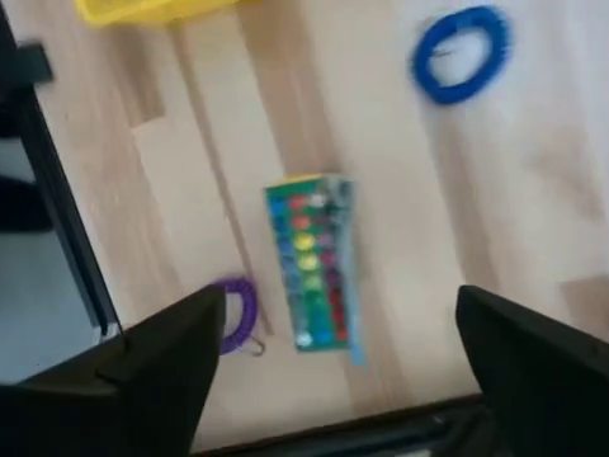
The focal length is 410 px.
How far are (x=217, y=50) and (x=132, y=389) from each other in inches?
9.19

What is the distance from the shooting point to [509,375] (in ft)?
0.28

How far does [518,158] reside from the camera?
0.25m

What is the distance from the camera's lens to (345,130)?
0.25 m

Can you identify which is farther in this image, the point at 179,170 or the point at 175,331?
the point at 179,170

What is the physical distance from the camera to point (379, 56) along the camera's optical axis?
0.24 metres

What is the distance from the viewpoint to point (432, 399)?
0.28 meters

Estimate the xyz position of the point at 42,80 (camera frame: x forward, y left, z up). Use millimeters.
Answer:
(259, 166, 94)

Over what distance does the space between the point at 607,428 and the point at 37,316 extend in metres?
1.16

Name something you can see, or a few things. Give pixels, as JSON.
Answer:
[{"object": "printed packet", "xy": [314, 262]}]

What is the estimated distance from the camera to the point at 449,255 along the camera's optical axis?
0.26 metres

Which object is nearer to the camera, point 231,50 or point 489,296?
point 489,296

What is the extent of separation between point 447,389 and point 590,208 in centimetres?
14.4

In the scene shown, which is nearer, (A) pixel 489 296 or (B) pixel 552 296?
(A) pixel 489 296

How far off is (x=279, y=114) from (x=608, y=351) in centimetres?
21.8

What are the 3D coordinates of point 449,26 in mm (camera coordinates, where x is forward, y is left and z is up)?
(238, -84, 117)

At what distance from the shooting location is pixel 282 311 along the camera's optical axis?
0.902ft

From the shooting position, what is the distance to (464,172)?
0.25m
